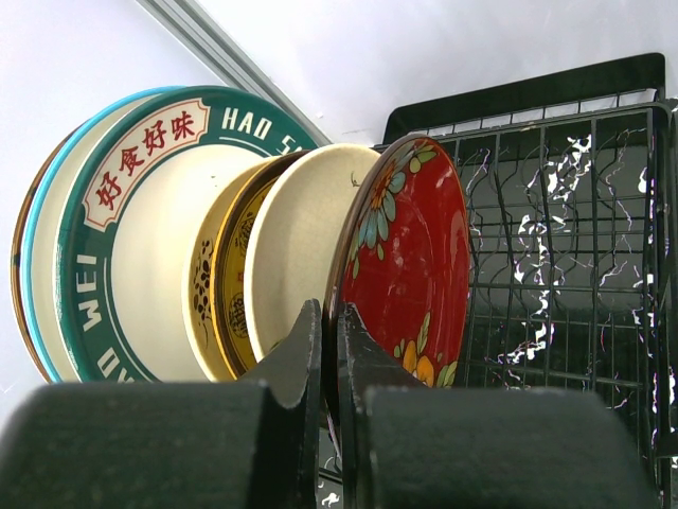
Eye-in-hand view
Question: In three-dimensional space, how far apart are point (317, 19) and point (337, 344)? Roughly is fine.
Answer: 41 cm

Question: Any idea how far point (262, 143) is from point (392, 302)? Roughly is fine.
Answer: 13 cm

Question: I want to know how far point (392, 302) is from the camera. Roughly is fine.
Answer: 20 cm

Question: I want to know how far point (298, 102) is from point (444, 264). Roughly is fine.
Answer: 40 cm

